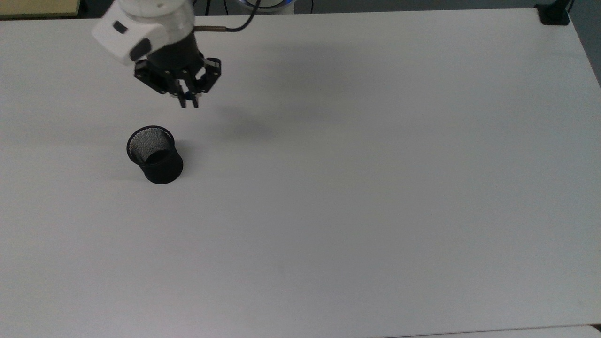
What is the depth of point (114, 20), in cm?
51.4
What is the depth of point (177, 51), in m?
0.568
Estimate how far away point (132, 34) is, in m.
0.507
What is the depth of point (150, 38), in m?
0.517
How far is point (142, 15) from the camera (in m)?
0.501
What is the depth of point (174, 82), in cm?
65.8
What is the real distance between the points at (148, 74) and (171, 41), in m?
0.122
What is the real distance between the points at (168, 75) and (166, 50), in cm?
7.5
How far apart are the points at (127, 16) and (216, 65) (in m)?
0.159
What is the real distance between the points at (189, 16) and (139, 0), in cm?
7.0
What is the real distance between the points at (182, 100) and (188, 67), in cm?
9.2
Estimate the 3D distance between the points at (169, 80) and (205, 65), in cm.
6.1
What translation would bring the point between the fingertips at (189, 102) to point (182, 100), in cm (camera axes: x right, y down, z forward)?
-0.7, -0.1, -1.6
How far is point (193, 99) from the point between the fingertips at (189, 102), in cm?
2.8
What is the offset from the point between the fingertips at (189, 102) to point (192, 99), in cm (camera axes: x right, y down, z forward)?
1.2, -0.1, -2.7
